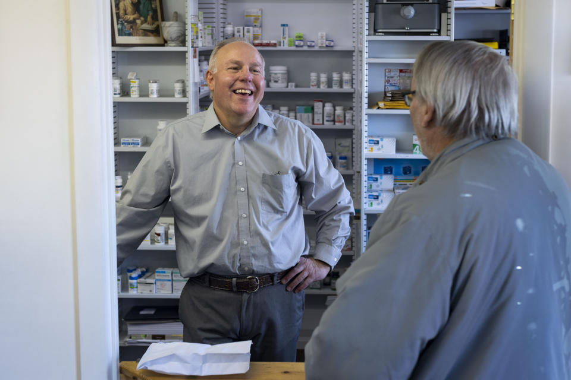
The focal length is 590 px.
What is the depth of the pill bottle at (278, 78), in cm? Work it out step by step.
Opposite edges: (278, 65), (278, 88)
Physical size ≈ 19.1 cm
Apparent size = 88 − 65 = 23 px
Depth = focal length × physical size ÷ apparent size = 590 × 19.1 ÷ 23 = 490.0 cm
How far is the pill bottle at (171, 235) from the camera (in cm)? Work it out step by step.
Opposite edges: (170, 223), (171, 244)
Physical size ≈ 15.1 cm
Apparent size = √((171 − 170)² + (244 − 223)²) = 21 px
Depth = focal length × physical size ÷ apparent size = 590 × 15.1 ÷ 21 = 424.2 cm
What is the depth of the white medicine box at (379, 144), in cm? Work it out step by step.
Opposite edges: (366, 144), (395, 145)
Physical size ≈ 19.9 cm
Apparent size = √((395 − 366)² + (145 − 144)²) = 29 px
Depth = focal length × physical size ÷ apparent size = 590 × 19.9 ÷ 29 = 404.9 cm
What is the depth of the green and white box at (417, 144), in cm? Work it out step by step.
Opposite edges: (413, 135), (418, 154)
Physical size ≈ 13.5 cm
Apparent size = √((418 − 413)² + (154 − 135)²) = 20 px
Depth = focal length × physical size ÷ apparent size = 590 × 13.5 ÷ 20 = 398.2 cm
